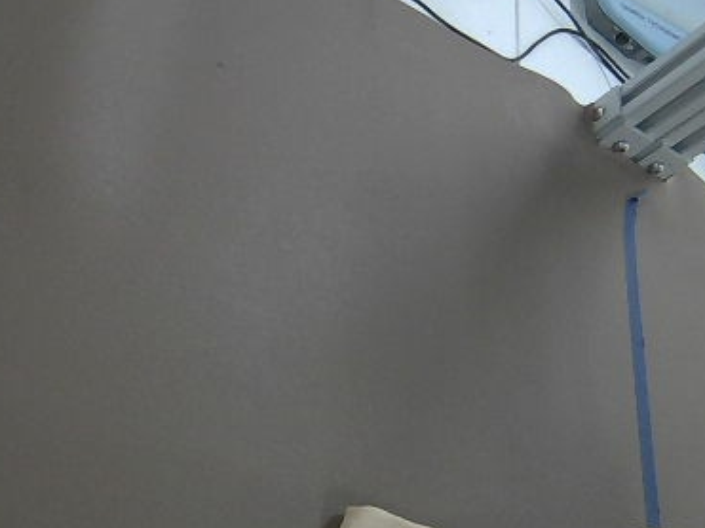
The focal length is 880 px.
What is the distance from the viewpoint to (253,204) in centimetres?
40.5

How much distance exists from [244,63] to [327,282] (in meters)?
0.120

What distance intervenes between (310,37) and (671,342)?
0.906 ft

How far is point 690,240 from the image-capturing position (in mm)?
603

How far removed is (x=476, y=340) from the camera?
1.465ft

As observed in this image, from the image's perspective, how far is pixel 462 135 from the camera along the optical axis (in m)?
0.516

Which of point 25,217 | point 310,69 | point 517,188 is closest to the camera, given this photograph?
point 25,217

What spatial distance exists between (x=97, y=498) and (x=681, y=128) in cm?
42.7

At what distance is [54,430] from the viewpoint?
0.995 feet

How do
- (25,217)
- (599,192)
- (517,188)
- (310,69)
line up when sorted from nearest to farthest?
1. (25,217)
2. (310,69)
3. (517,188)
4. (599,192)

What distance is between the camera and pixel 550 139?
22.12 inches

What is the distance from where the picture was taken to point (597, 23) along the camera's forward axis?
881 mm

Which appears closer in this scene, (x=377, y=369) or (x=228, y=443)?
(x=228, y=443)

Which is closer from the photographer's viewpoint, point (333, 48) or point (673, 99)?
point (333, 48)

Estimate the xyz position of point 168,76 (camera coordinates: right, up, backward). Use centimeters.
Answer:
(-8.5, 8.6, -41.0)

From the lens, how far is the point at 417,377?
41.3cm

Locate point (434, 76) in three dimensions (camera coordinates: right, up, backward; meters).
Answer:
(0.046, 0.107, -0.526)

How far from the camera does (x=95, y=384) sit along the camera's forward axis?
320 mm

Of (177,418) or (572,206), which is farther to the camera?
(572,206)

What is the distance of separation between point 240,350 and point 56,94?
0.133 m

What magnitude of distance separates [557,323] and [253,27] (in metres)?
0.224

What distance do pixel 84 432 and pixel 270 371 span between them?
3.43 inches

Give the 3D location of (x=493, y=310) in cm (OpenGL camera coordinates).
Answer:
(7.2, -2.4, -46.4)
